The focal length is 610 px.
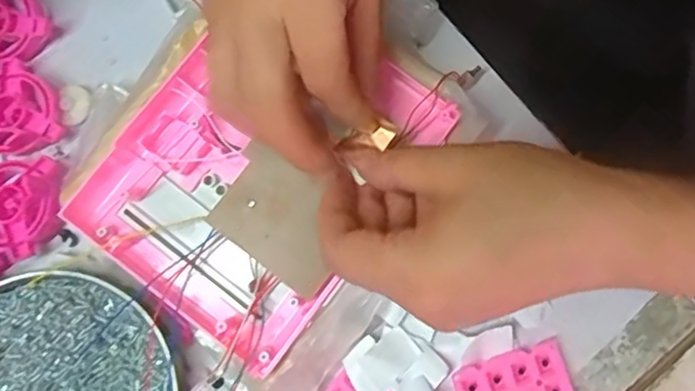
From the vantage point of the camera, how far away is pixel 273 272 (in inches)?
12.44

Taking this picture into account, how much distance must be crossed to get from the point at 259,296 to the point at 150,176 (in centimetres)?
8.6

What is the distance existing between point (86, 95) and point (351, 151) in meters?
0.17

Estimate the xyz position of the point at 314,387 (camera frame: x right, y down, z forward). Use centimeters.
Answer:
(-1.5, 9.6, 32.2)

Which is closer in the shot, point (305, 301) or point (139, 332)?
point (305, 301)

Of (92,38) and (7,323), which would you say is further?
(92,38)

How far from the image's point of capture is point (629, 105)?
406 millimetres

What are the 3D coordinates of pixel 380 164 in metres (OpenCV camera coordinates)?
(0.016, -0.015, 0.271)

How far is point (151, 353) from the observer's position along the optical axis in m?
0.34

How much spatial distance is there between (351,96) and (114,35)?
190 mm

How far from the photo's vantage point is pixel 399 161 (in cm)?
26.0

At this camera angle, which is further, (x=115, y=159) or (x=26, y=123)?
(x=26, y=123)

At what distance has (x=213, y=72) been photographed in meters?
0.26

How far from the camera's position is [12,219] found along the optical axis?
34.9cm

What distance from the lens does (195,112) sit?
32.8 cm

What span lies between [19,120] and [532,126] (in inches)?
11.55

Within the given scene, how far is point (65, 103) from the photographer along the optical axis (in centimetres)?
36.0

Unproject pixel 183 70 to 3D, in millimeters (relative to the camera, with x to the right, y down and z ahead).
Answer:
(-84, -66, 320)

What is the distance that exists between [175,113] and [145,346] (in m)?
0.13

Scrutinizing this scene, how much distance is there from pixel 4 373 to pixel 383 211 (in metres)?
0.22

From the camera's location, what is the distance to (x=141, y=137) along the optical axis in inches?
12.74
